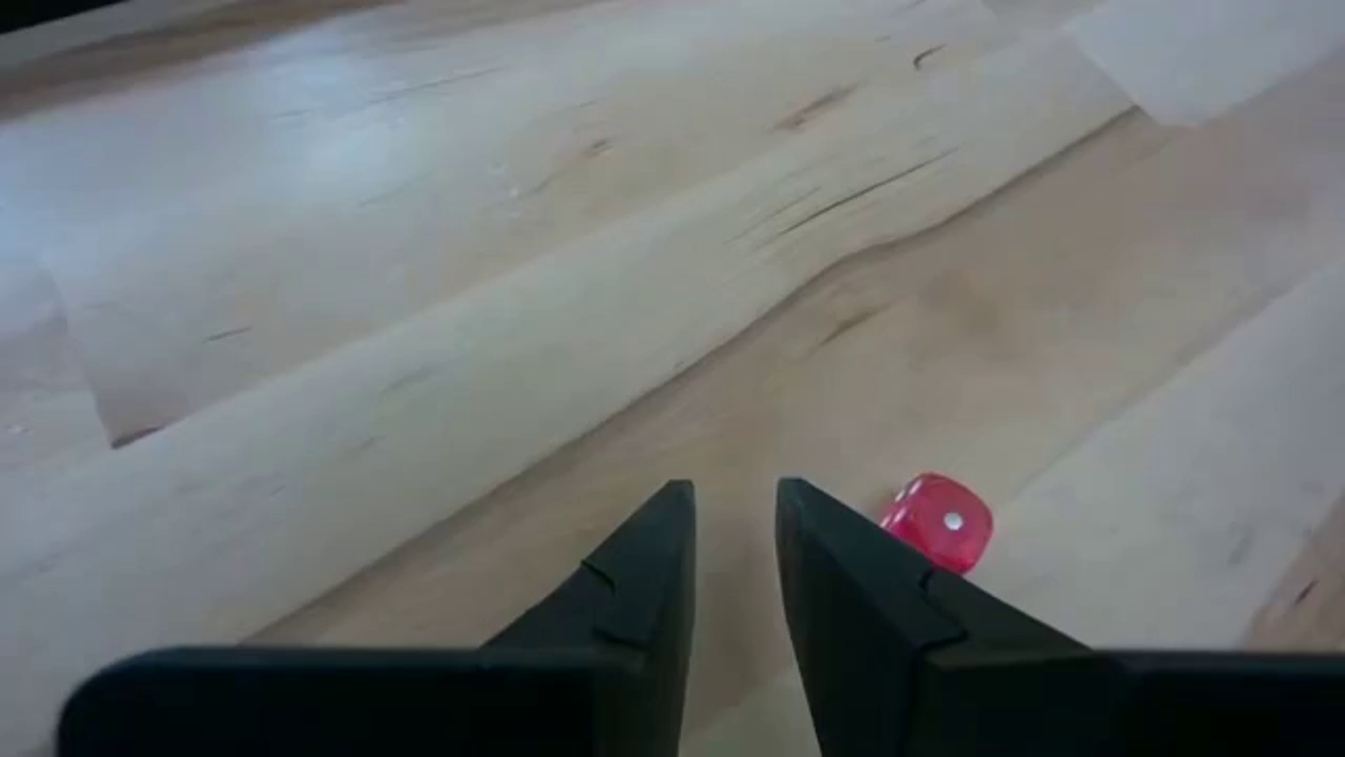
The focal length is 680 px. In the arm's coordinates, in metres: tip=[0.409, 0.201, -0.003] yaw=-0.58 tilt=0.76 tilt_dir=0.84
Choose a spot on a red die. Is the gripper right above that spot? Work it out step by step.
Red die: pixel (940, 518)
Spot straight below the gripper: (728, 517)
Offset right in the image ≈ 0.037 m
Offset up in the image ≈ -0.001 m
Image right, in the arm's axes = (cos(yaw), sin(yaw)) = (cos(-0.58), sin(-0.58)) = (0.836, -0.548)
Image up, in the arm's axes = (-sin(yaw), cos(yaw)) = (0.548, 0.836)
Move = offset right × image right + offset up × image up = 0.037 × (0.836, -0.548) + (-0.001) × (0.548, 0.836) = (0.030, -0.021) m
Target = tip + move = (0.409, 0.201) + (0.030, -0.021) = (0.439, 0.180) m
Distance to move = √(0.030² + (-0.021)²) = 0.037 m
Lined up (within 0.02 m)? 0.037 ≥ 0.02, so no
